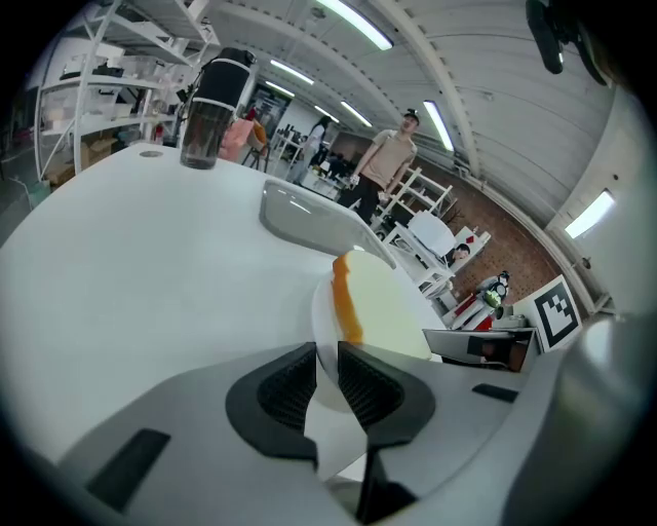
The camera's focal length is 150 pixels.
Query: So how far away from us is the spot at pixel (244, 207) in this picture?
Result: Measured from the camera, the spot at pixel (244, 207) is 0.24 meters away.
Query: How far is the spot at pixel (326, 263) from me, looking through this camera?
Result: The distance from the camera to the spot at pixel (326, 263) comes out to 0.25 meters.
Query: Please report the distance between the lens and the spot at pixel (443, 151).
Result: The spot at pixel (443, 151) sits 2.65 meters from the camera.
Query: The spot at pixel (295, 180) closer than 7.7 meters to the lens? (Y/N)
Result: Y
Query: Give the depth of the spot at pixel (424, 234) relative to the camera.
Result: In camera coordinates, the spot at pixel (424, 234) has a depth of 1.28 meters.
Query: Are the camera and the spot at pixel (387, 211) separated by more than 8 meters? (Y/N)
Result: N
